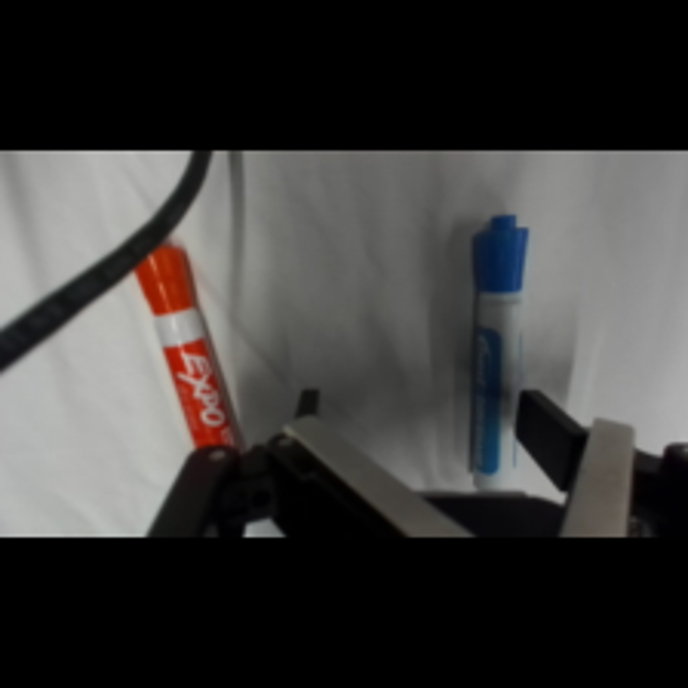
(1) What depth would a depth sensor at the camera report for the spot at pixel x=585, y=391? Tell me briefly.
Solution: In camera coordinates, the spot at pixel x=585, y=391 has a depth of 7.0 inches.
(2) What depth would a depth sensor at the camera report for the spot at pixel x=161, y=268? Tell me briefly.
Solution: In camera coordinates, the spot at pixel x=161, y=268 has a depth of 5.5 inches.
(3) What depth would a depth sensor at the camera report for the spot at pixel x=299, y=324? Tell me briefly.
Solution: In camera coordinates, the spot at pixel x=299, y=324 has a depth of 6.3 inches.
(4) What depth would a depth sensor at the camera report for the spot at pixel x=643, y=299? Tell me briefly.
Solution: In camera coordinates, the spot at pixel x=643, y=299 has a depth of 6.5 inches.
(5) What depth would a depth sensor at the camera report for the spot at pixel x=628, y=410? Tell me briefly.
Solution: In camera coordinates, the spot at pixel x=628, y=410 has a depth of 7.2 inches.
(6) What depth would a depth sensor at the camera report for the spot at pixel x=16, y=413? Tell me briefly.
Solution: In camera coordinates, the spot at pixel x=16, y=413 has a depth of 6.4 inches.
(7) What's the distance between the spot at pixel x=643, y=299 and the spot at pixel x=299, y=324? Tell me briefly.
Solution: Going straight from the spot at pixel x=643, y=299 to the spot at pixel x=299, y=324 covers 6.0 inches.
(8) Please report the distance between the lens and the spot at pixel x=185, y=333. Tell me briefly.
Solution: The spot at pixel x=185, y=333 sits 5.7 inches from the camera.
